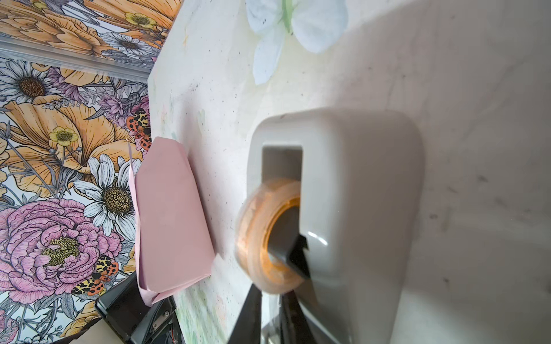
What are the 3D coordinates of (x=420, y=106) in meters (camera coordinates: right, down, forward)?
(0.059, -0.028, 0.076)

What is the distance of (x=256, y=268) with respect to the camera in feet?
0.236

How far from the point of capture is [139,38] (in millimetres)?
512

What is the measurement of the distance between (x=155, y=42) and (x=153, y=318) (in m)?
0.614

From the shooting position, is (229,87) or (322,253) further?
(229,87)

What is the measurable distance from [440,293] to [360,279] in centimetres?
4.0

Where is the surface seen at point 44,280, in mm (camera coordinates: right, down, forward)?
(-791, 317, 669)

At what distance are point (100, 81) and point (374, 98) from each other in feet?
3.031

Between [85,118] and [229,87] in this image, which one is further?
[85,118]

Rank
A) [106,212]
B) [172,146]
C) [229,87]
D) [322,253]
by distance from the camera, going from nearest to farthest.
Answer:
[322,253] → [229,87] → [172,146] → [106,212]

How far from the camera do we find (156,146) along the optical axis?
0.292 m

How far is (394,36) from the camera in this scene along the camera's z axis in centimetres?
8.1

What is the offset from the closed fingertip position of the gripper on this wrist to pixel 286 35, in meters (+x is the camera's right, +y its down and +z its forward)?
(0.012, -0.144, 0.037)

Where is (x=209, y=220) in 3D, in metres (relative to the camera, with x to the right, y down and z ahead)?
(-0.089, 0.053, 0.282)

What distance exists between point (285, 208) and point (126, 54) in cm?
81.5

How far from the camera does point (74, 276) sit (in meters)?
0.717

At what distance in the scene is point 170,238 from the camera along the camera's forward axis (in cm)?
24.0

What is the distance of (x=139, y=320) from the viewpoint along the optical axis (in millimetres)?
289

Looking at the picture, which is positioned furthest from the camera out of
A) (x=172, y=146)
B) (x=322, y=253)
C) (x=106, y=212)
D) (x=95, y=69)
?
(x=106, y=212)

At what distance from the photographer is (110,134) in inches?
28.17

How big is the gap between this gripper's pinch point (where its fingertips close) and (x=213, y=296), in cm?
25.0

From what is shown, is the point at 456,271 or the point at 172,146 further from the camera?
the point at 172,146

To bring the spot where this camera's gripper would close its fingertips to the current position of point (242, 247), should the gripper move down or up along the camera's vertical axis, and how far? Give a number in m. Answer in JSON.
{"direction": "up", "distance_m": 0.027}

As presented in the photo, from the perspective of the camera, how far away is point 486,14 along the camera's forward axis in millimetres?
61

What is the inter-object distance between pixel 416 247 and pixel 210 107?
24.6cm

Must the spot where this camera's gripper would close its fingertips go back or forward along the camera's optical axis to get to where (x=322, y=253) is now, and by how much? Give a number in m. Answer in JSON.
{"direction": "back", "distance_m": 0.033}

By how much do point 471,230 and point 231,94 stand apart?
20.0 centimetres
